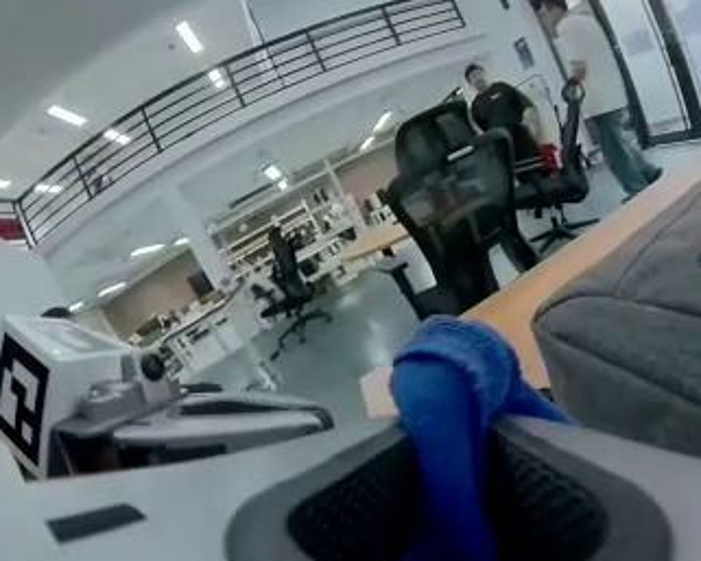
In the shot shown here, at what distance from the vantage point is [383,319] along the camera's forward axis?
2.982 meters

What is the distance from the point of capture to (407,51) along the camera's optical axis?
4.435 m

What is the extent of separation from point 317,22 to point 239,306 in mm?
4502

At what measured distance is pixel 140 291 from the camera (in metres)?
7.011

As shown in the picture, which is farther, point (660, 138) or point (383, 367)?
point (660, 138)

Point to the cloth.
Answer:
(453, 361)

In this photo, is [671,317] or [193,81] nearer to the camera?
[671,317]

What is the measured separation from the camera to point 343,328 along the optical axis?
10.838 ft

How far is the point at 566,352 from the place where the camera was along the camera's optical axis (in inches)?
7.11

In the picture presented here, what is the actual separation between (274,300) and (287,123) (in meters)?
2.655

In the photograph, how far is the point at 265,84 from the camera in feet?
15.124

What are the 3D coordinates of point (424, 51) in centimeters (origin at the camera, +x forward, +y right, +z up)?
(446.1, 100.2, 364.7)

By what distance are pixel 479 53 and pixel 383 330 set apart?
4.978 meters

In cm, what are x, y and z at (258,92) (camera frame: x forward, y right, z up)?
(468.5, -150.7, 277.5)

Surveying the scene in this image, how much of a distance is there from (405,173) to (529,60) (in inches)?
187.95

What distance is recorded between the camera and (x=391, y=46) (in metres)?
4.555

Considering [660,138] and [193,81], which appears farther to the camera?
[193,81]

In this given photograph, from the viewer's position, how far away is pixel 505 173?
1062 mm
